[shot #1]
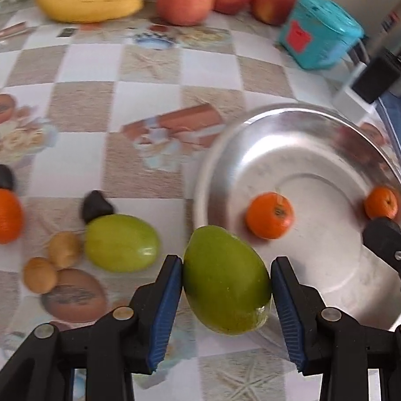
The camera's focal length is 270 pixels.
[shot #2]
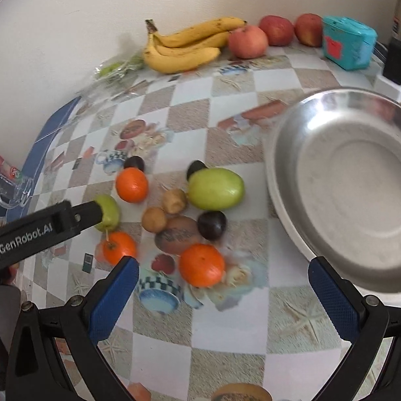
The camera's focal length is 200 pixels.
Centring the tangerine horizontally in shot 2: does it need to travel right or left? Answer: right
